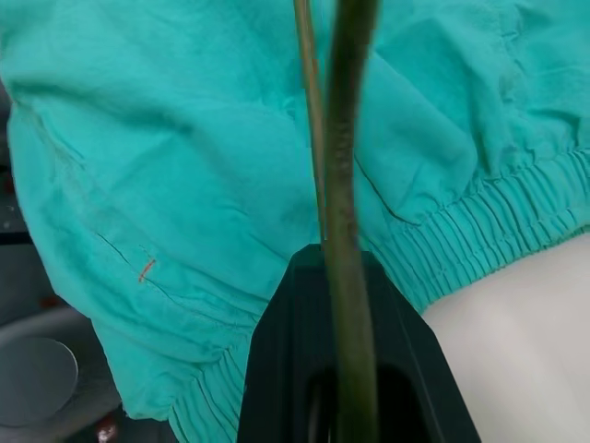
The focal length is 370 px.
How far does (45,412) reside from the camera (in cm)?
23.8

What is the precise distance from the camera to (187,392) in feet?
0.345

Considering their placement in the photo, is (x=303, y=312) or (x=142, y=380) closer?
(x=303, y=312)

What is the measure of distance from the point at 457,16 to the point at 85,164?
0.421ft

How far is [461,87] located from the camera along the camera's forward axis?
10.8 centimetres

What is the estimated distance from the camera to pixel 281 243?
0.106 m

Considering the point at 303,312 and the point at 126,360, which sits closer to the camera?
the point at 303,312

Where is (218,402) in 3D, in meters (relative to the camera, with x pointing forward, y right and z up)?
(0.101, -0.020, -0.051)

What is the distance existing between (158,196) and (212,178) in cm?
1.8

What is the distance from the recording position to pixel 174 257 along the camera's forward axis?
0.359 ft

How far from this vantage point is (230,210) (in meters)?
0.109

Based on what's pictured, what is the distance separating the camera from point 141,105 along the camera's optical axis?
111mm

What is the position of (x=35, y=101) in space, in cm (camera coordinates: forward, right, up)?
(12.4, -8.8, 4.2)

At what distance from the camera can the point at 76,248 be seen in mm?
122

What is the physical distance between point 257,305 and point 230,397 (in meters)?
0.026

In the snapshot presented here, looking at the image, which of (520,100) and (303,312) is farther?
(520,100)

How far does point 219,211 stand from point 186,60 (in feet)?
0.166

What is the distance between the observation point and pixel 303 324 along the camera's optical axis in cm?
6.4

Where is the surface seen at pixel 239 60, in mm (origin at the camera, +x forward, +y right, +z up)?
(116, -16, 52)

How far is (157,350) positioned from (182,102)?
75mm

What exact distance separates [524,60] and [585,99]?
2.4 centimetres
